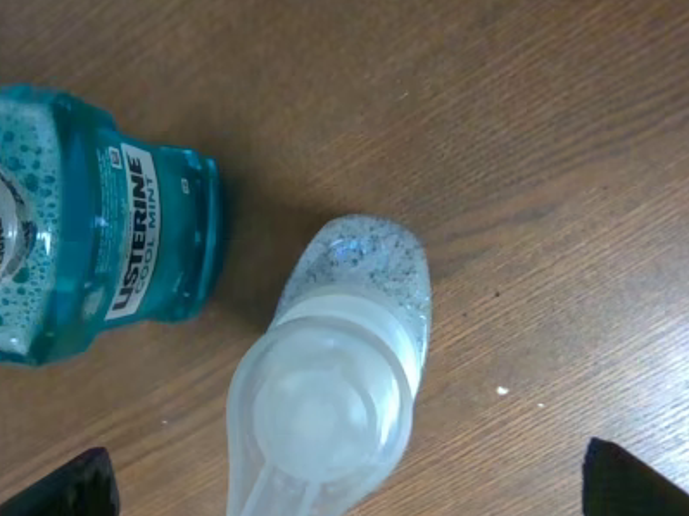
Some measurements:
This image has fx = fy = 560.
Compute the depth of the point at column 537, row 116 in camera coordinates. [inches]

10.2 in

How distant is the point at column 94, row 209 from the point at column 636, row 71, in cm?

23.6 cm

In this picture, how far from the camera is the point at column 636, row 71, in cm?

25.6 cm

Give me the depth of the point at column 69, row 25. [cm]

27.8 cm

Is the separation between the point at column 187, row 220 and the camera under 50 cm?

yes

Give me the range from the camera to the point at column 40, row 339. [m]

0.145 m

